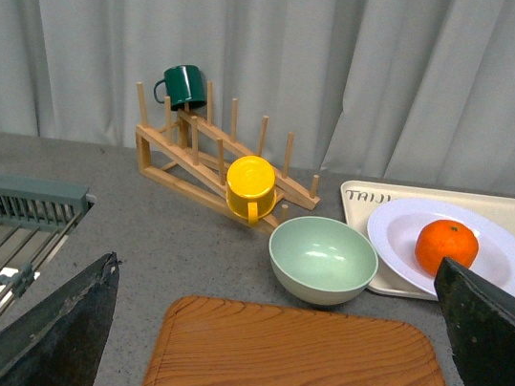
(1) Sideways move to line up with the wooden board @ (233, 360), please. (Unit: cm)
Solution: Left by 1.5 cm
(2) Is the wooden board @ (233, 360) still farther away than 30 cm along the line the tool tip is pointing?
Solution: No
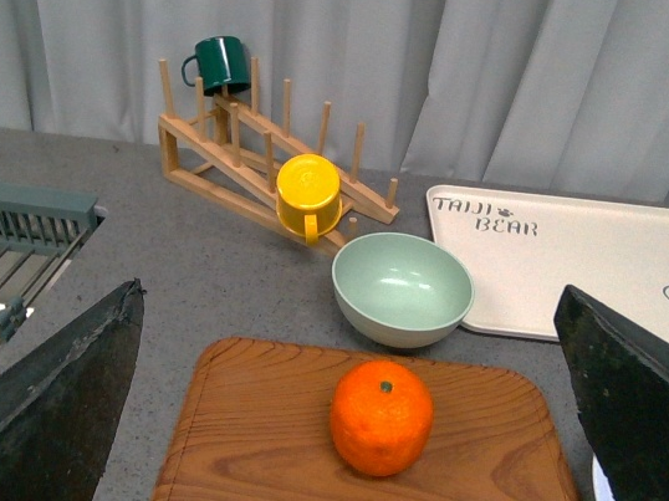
(3) Sideways move to line up with the wooden board @ (251, 438), please. (Unit: cm)
Solution: Left by 4.7 cm
(4) Is the wooden board @ (251, 438) still farther away than 7 cm along the line the tool tip is pointing?
Solution: Yes
